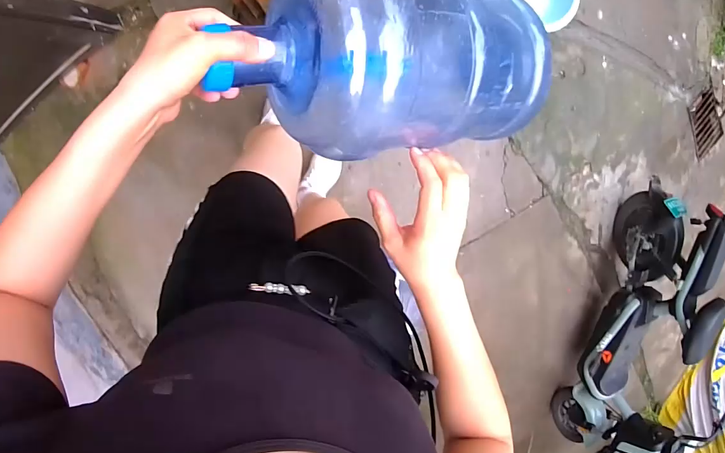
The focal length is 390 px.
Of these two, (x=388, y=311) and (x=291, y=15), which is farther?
(x=388, y=311)

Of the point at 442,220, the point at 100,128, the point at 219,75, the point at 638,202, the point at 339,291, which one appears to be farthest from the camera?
the point at 638,202

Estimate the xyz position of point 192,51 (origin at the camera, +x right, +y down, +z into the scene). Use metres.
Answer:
(-0.115, -0.118, 0.227)

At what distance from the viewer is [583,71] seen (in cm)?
135.9

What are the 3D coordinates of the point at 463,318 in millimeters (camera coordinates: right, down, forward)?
(110, 102, 409)

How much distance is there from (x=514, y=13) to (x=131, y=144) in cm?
38.8

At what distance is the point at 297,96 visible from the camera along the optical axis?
0.306 m

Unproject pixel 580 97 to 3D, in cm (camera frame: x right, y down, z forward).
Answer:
(94.1, -51.3, 139.9)

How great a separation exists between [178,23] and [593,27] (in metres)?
1.738

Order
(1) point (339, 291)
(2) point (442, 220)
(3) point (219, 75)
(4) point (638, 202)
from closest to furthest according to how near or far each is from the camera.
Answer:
(3) point (219, 75), (2) point (442, 220), (1) point (339, 291), (4) point (638, 202)

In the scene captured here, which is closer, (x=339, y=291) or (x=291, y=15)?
(x=291, y=15)

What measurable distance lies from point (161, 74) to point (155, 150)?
4.125 feet

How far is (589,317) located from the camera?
1.854 metres

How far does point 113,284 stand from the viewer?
1.500 meters

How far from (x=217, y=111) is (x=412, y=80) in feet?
4.104

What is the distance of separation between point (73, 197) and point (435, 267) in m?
0.331

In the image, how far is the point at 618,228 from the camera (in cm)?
161.8

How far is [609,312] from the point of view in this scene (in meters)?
1.540

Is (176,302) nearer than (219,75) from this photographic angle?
No

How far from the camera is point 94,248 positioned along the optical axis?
140.6 cm

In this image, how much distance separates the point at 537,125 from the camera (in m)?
1.418

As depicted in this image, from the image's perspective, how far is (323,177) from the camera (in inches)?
52.69

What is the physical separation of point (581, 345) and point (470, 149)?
1416 millimetres
